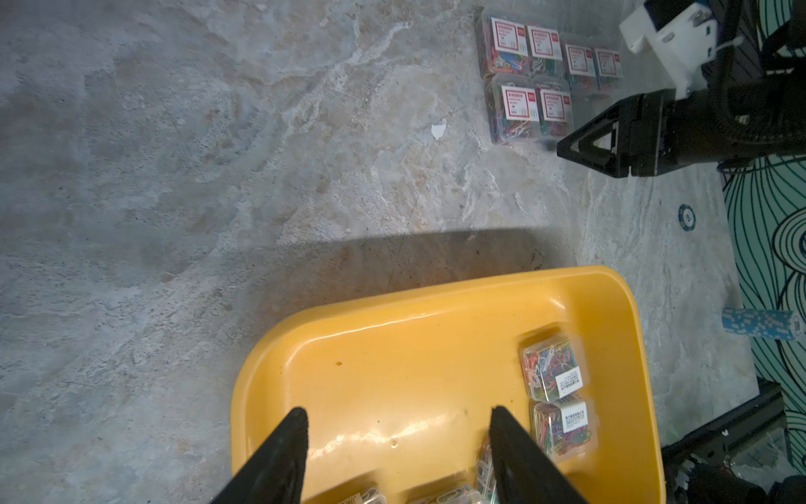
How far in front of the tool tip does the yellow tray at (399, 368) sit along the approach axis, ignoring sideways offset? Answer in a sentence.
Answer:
Moving straight along its axis, the tool tip reaches the level of the yellow tray at (399, 368) after 12.2cm.
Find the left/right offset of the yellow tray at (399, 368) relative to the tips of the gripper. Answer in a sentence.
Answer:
The lateral move that lines the hand up with the yellow tray at (399, 368) is 0.1cm to the right.
